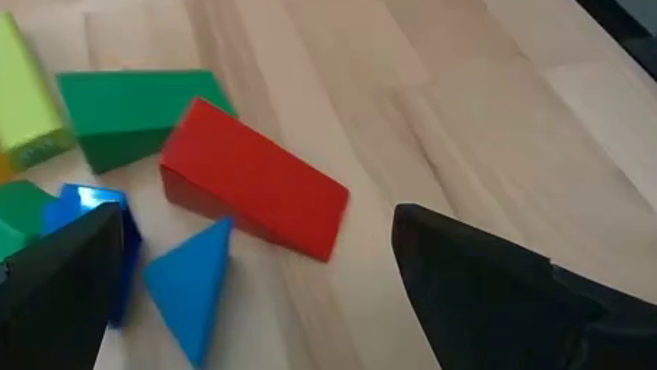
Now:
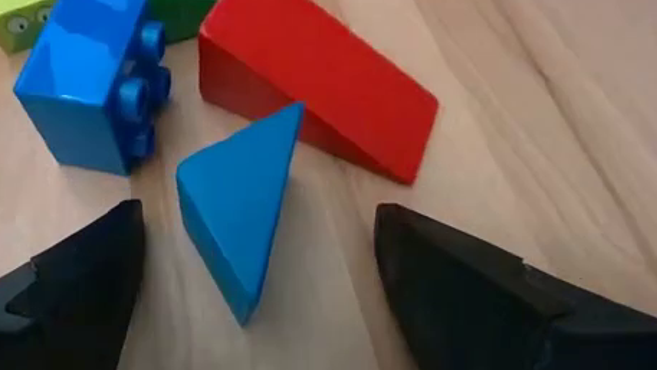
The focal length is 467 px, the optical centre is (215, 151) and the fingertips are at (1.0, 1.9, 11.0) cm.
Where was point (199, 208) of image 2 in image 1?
[160, 298]
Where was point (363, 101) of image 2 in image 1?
[286, 199]
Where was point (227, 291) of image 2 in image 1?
[186, 353]
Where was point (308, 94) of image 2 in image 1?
[244, 201]
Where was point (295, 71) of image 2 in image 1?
[233, 183]
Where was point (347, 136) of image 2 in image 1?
[275, 229]
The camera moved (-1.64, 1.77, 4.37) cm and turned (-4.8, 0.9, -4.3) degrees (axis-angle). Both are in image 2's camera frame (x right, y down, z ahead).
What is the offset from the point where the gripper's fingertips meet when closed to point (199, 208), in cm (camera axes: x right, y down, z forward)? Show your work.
In image 1: (160, 298)
Lens distortion: small
Corrected for the turn = (160, 298) rotated by (4.8, -0.9, 4.3) degrees = (145, 252)
Disparity in x = 145 - 199 = -54 px
Pixels from centre = 145 - 215 = -70 px
Depth = (focal length * move right - pixels from centre * move ahead) / disparity = (467 * (-1.64) - (-70) * 4.37) / (-54) = (-765.88 - (-305.9)) / (-54) = -459.98 / (-54) = 8.5 cm
Right of the camera = (x - centre x) * depth / focal length = (199 - 215) * 8.5 / 467 = -0.3 cm
Down from the camera = (y - centre y) * depth / focal length = (208 - 151) * 8.5 / 467 = 1.0 cm
Offset = (right, down, depth) - fingertips = (-0.3, 1.0, 8.5) - (1.0, 1.9, 11.0) = (-1.3, -0.9, -2.5) cm
Between the fingers? maybe
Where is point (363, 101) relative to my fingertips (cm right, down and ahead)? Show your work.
In image 1: (286, 199)
Lens distortion: small
Corrected for the turn = (286, 199) rotated by (4.8, -0.9, 4.3) degrees = (276, 165)
Disparity in x = 276 - 363 = -87 px
Pixels from centre = 276 - 215 = 61 px
Depth = (focal length * move right - pixels from centre * move ahead) / disparity = (467 * (-1.64) - 61 * 4.37) / (-87) = (-765.88 - 266.57) / (-87) = -1032.45 / (-87) = 11.9 cm
Right of the camera = (x - centre x) * depth / focal length = (363 - 215) * 11.9 / 467 = 3.8 cm
Down from the camera = (y - centre y) * depth / focal length = (101 - 151) * 11.9 / 467 = -1.3 cm
Offset = (right, down, depth) - fingertips = (3.8, -1.3, 11.9) - (1.0, 1.9, 11.0) = (2.8, -3.2, 0.9) cm
Between the fingers? no
